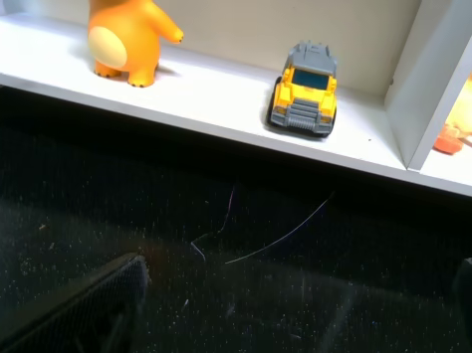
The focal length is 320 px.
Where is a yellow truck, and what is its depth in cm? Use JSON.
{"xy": [305, 88], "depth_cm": 29.1}
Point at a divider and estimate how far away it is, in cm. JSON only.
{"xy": [438, 69], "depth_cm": 28.5}
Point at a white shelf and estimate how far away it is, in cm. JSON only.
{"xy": [219, 125], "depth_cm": 29.8}
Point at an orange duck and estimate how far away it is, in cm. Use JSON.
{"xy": [129, 40], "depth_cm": 29.9}
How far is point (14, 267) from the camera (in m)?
0.243
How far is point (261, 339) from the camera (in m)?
0.235
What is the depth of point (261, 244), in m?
0.312
